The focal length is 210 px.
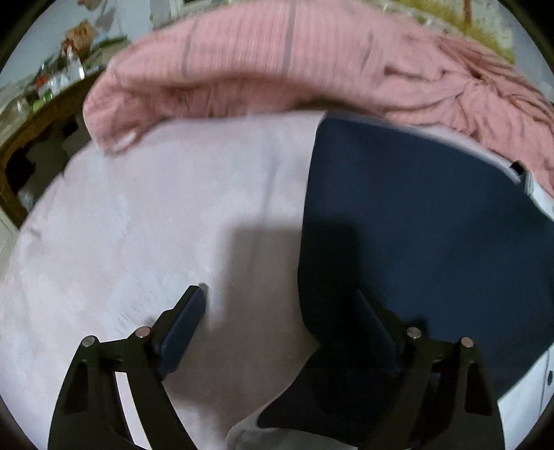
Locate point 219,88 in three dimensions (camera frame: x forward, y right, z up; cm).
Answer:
(23.3, -7.5, 19.3)

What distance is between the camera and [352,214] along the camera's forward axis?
0.420 ft

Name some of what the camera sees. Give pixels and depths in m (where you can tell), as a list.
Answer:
- cluttered wooden table (38, 114)
- pale pink sheet (155, 207): 0.164 m

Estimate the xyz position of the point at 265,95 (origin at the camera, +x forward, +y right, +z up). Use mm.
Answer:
(241, -14, 180)

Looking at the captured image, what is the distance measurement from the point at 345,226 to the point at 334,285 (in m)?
0.038

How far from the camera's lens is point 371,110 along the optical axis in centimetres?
24.6

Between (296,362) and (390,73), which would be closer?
(296,362)

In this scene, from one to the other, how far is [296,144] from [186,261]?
158mm

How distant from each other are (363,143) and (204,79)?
0.646 feet

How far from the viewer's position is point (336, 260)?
4.58 inches

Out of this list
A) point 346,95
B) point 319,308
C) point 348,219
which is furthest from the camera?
point 346,95

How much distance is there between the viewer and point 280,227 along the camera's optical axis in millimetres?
141

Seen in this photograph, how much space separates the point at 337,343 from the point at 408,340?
0.129 feet

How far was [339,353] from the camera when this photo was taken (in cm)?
8.9

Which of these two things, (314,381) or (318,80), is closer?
(314,381)

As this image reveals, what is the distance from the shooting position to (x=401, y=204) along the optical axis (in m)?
0.125

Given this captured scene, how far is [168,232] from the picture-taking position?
0.478 feet

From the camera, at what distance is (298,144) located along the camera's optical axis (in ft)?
0.690
